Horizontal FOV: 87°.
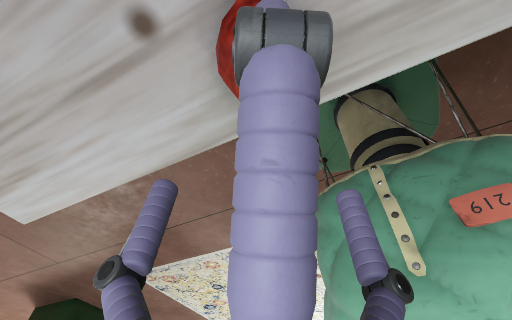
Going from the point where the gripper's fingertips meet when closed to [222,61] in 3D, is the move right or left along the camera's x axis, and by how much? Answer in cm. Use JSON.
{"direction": "left", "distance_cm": 2.2}

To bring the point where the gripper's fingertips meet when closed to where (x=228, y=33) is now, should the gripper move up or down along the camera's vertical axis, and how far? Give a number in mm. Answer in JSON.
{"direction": "up", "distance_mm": 64}

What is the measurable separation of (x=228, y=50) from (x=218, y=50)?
0.036ft

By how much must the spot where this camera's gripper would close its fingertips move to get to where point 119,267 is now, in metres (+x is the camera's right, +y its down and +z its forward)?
(-0.056, 0.048, -0.024)

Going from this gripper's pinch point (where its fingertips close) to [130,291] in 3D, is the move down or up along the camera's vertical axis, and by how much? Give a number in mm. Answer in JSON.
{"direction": "down", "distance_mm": 54}

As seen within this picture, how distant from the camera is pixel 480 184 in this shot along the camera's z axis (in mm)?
328

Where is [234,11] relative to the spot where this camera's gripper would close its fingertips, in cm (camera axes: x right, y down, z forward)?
(-1.4, -7.6, 1.7)

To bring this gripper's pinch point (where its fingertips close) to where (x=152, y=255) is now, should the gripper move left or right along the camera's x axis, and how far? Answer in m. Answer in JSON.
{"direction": "left", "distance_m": 0.047}

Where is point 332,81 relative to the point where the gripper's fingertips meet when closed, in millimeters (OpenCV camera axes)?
(52, -51, 63)

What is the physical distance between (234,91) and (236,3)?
47mm

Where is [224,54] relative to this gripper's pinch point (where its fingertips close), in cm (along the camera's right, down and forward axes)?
(-2.0, -5.4, 2.0)

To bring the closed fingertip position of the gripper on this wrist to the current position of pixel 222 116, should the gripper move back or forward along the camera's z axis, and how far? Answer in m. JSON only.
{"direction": "forward", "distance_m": 0.084}

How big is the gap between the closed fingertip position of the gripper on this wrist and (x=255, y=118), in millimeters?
90

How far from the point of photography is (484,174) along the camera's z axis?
336 mm

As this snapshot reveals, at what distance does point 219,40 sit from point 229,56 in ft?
0.043

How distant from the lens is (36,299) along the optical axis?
7.698 feet

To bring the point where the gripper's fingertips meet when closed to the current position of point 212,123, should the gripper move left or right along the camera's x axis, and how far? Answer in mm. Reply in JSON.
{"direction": "left", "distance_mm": 38}

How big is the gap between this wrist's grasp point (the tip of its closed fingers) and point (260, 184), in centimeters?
9.3

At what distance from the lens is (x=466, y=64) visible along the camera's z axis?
905mm

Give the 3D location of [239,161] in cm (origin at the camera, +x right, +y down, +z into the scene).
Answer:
(-0.3, 0.0, 4.2)
